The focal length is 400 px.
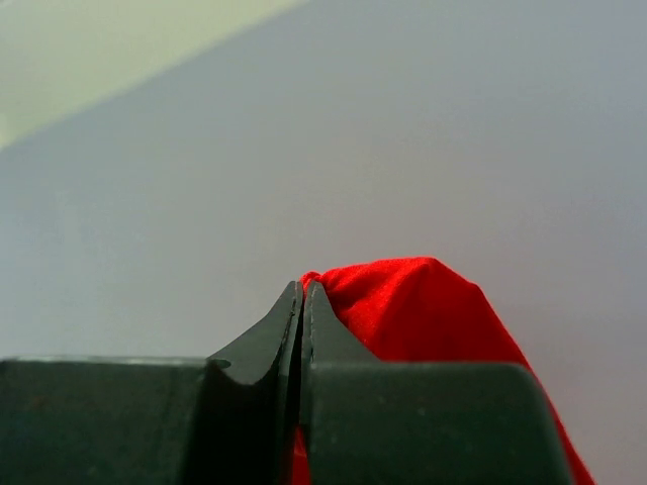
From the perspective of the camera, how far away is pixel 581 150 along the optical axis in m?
0.373

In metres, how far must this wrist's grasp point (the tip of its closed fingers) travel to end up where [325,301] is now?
0.028

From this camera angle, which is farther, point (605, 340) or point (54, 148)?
point (54, 148)

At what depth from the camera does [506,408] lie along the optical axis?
3.1 centimetres

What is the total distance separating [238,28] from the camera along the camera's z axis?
549 millimetres

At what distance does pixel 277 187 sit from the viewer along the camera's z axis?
1.621 feet

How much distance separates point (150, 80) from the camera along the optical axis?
0.592 meters

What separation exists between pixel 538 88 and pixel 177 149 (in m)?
0.456

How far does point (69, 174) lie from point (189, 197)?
24.6 centimetres

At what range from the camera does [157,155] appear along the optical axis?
572 mm

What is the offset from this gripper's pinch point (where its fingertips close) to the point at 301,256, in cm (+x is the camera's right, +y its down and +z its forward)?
(-2.0, -0.8, 32.0)

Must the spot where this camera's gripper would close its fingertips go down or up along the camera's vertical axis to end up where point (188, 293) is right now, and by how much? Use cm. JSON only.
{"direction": "down", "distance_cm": 4.4}

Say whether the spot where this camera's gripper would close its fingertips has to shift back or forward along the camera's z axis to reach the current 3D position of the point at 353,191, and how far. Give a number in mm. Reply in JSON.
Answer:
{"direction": "forward", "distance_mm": 304}

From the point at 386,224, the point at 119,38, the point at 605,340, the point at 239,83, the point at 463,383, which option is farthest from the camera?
the point at 119,38

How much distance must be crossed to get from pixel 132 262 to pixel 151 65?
0.980 feet

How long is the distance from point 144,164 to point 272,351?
575 millimetres

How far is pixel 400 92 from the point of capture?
1.479 feet

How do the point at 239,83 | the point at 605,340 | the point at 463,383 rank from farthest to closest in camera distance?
1. the point at 239,83
2. the point at 605,340
3. the point at 463,383

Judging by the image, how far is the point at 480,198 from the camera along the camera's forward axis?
399 mm

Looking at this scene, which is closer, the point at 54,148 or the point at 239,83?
the point at 239,83

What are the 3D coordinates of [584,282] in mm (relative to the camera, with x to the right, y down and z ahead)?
(236, 31, 355)

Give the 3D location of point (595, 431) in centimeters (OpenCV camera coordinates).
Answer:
(23.7, 16.0, 34.0)

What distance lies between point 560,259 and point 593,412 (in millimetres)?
136

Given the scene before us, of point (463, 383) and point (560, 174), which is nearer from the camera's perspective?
point (463, 383)

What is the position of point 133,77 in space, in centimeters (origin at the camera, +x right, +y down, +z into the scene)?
(-29.2, -26.3, 60.2)

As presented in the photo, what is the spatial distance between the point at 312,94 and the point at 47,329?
548 mm

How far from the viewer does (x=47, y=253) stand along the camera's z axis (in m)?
0.634
